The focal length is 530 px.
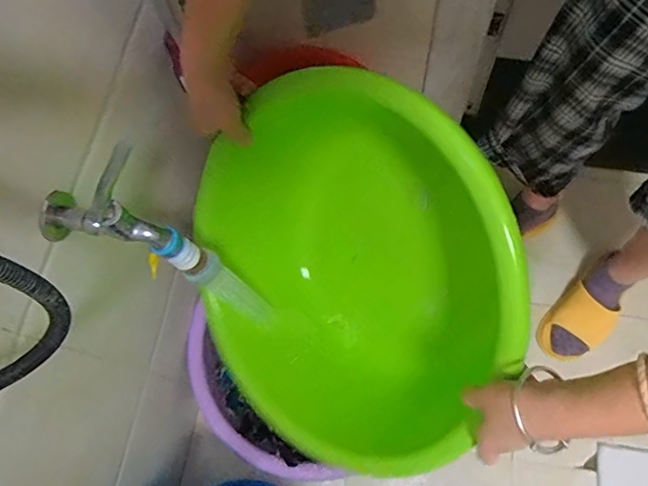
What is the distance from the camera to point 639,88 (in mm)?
633

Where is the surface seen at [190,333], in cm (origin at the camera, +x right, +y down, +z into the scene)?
(-21.7, 14.7, 88.3)

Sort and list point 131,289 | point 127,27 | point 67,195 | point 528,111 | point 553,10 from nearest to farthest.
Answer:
point 67,195 → point 127,27 → point 131,289 → point 528,111 → point 553,10

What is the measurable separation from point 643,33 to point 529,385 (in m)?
0.419

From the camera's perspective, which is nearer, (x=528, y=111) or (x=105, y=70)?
(x=105, y=70)

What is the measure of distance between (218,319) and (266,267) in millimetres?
96

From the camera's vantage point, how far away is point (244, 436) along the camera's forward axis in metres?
0.833

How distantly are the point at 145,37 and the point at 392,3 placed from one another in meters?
0.418

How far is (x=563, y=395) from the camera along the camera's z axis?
378mm

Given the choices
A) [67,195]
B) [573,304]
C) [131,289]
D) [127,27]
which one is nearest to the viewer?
[67,195]

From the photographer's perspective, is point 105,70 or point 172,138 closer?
point 105,70

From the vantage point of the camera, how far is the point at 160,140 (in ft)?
2.284

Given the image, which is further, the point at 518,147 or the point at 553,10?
the point at 553,10

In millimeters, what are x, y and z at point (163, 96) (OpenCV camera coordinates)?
(-200, -183, 678)

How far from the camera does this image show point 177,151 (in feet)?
2.386

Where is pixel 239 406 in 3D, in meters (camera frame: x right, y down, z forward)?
(-0.133, 0.261, 0.857)

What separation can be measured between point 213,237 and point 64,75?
0.262 metres

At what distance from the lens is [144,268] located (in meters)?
0.685

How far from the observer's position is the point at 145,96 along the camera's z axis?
64.4cm

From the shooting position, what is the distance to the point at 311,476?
826mm

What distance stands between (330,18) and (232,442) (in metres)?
0.647

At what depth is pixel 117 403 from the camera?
2.334 feet

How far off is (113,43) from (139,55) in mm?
44
